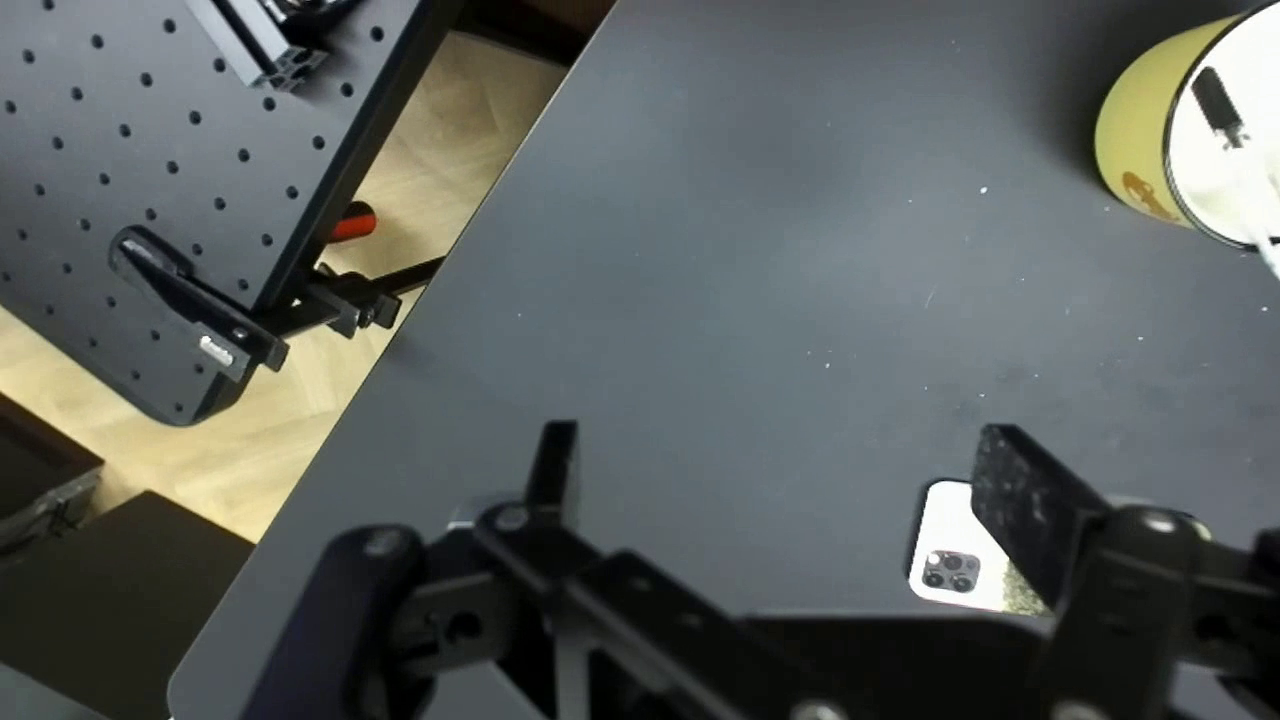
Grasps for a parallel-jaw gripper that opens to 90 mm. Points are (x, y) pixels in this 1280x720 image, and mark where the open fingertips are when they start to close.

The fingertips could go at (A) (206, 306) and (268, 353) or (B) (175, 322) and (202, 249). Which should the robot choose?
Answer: B

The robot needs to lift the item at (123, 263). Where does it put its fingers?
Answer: [[258, 281], [261, 404]]

